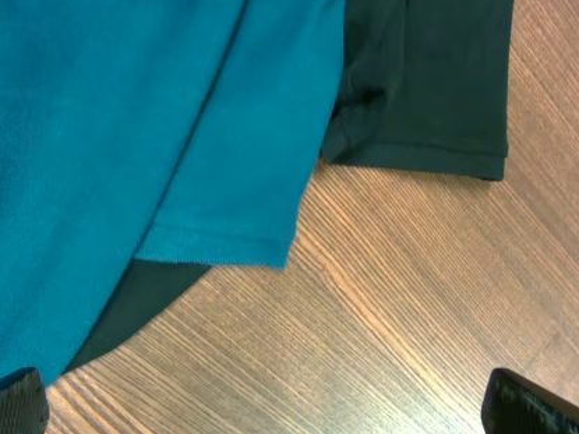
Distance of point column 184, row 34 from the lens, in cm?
about 20.4 cm

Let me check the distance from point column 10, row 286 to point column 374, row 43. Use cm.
about 20.4 cm

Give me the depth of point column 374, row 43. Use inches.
about 9.1 in

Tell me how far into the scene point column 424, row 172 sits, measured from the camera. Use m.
about 0.284 m

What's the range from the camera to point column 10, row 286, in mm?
about 187 mm

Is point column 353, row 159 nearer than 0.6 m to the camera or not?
yes

